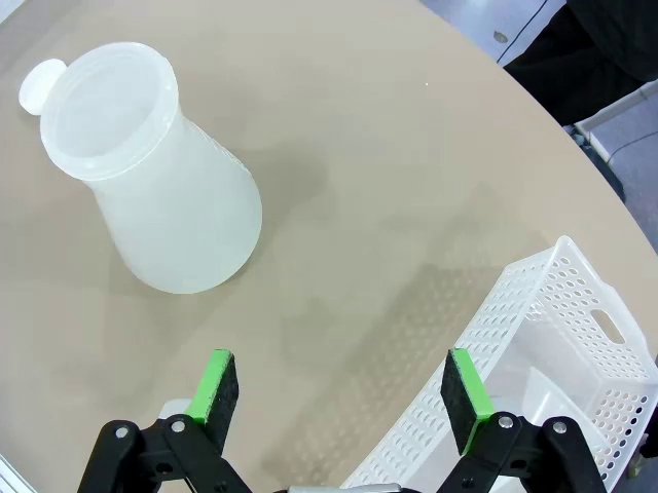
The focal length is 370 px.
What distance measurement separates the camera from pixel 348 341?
26.5 cm

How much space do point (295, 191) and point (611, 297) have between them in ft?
0.855

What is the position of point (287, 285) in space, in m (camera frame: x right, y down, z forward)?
(-0.031, 0.023, 0.262)

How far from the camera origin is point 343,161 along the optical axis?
28.2 cm

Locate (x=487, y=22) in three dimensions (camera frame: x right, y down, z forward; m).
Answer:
(0.773, -1.131, 1.472)

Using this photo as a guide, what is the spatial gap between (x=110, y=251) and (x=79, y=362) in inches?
3.48

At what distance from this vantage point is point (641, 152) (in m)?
1.394

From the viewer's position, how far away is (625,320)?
0.765ft

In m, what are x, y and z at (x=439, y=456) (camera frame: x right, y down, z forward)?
(0.089, 0.168, 0.265)

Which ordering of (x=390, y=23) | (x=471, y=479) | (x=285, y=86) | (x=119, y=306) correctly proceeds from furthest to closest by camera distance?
(x=390, y=23)
(x=285, y=86)
(x=119, y=306)
(x=471, y=479)

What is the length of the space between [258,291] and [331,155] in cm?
11.6

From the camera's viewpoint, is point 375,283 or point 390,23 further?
point 390,23

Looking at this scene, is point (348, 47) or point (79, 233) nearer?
point (79, 233)

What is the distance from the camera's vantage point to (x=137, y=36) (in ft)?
0.870

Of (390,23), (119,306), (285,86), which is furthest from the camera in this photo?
(390,23)

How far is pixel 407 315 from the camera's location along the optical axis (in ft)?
0.902

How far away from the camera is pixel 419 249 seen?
0.931 feet

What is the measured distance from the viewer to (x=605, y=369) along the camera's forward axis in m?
0.293

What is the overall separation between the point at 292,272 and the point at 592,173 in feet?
1.119

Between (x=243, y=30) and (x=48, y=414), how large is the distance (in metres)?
0.362

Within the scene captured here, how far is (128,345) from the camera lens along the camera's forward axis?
235mm

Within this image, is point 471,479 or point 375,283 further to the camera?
point 375,283

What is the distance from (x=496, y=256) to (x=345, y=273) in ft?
0.435
